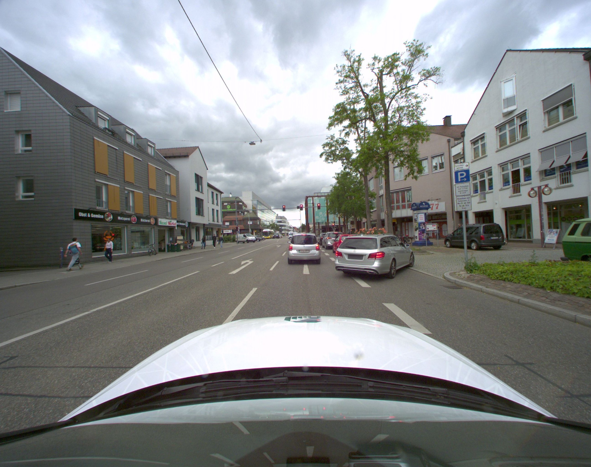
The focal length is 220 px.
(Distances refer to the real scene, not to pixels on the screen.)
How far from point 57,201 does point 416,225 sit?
26920 mm

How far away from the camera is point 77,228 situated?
13.5 metres

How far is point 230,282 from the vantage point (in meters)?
6.99

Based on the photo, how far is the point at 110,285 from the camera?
22.9 feet

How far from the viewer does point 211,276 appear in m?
8.00

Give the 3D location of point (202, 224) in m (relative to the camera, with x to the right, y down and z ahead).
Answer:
(-14.25, -1.16, 32.40)

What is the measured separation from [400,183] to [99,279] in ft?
109

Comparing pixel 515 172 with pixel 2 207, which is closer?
pixel 2 207

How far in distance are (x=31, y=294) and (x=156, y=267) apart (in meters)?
4.89

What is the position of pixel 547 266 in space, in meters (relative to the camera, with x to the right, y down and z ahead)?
(6.13, 0.83, 5.47)

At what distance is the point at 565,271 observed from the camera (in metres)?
4.88

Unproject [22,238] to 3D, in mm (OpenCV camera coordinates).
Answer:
(-16573, 353, 13246)

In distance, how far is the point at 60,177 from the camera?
13.3 m

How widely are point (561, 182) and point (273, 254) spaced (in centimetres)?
2037

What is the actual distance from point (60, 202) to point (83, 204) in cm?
98

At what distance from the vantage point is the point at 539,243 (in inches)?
648

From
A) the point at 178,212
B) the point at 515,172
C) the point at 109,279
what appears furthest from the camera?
the point at 178,212

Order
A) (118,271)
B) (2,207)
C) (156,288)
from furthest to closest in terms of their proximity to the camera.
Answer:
(2,207)
(118,271)
(156,288)

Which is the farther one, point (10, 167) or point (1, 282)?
point (10, 167)

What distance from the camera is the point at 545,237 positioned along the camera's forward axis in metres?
14.3

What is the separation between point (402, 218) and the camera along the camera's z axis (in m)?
35.2

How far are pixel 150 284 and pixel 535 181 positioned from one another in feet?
81.4

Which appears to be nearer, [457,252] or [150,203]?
[457,252]
